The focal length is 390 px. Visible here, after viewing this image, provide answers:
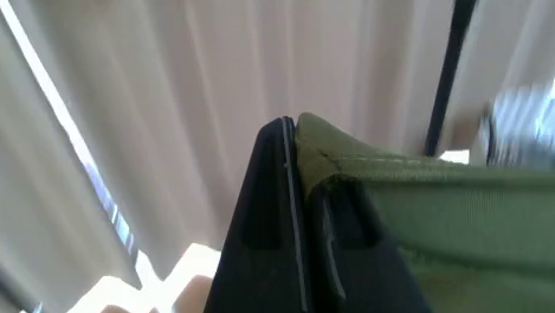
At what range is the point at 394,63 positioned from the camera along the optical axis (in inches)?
35.83

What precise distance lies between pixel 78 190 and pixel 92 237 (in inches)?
6.34

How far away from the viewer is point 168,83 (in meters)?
0.701

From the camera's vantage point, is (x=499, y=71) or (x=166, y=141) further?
(x=499, y=71)

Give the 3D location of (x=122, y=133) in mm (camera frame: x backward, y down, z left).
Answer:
(-759, -48, 312)

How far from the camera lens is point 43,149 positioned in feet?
2.306

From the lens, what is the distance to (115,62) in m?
0.670

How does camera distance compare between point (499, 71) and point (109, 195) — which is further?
point (499, 71)

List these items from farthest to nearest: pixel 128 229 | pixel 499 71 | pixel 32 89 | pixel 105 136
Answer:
pixel 499 71 → pixel 128 229 → pixel 105 136 → pixel 32 89

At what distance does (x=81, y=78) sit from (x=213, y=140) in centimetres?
30.6

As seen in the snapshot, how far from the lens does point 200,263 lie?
1.104 m

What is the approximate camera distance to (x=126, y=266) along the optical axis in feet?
3.156

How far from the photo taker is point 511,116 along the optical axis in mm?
921

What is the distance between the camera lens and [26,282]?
859 mm

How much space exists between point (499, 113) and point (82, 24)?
0.882 metres

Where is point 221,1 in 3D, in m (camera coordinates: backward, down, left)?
(-0.669, -0.275, 0.099)

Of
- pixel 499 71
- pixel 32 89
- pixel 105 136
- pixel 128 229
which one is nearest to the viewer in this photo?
pixel 32 89

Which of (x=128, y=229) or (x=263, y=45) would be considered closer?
(x=263, y=45)

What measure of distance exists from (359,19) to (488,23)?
0.391m

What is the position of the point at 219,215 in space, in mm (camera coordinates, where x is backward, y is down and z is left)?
(-1001, 150, 152)

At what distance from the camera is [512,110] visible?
35.78 inches

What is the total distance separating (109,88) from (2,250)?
427mm

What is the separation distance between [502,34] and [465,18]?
546 mm
